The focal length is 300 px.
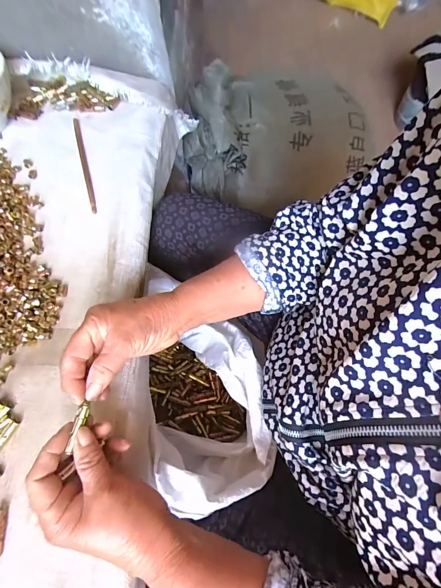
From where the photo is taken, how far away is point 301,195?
0.73 meters

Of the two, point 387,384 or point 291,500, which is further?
point 291,500

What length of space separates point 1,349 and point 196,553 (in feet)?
0.96

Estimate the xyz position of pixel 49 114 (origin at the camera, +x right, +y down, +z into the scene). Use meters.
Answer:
(-0.269, -0.282, 0.471)

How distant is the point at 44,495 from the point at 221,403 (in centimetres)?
33.4

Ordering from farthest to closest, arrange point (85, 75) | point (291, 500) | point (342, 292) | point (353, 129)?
point (353, 129) → point (85, 75) → point (291, 500) → point (342, 292)

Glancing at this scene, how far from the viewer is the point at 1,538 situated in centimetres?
27.9

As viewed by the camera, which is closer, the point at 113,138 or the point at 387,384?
the point at 387,384

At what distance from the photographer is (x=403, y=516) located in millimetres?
197

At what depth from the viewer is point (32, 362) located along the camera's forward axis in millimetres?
339

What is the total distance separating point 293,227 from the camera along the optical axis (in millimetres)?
326

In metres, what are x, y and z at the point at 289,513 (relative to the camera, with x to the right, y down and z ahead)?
(0.083, 0.264, 0.361)

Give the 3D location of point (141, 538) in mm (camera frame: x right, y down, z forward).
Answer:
(-58, 181, 221)

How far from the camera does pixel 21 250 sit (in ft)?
1.27

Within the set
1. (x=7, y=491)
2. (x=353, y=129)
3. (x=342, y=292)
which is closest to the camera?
(x=342, y=292)

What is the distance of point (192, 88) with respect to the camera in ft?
2.27

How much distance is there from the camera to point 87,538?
0.22 meters

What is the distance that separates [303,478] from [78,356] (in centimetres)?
25.5

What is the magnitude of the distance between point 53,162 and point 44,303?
0.23 meters

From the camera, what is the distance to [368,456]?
0.647ft

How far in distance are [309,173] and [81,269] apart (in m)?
0.59

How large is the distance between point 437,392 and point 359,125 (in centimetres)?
78.5

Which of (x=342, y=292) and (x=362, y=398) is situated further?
(x=342, y=292)
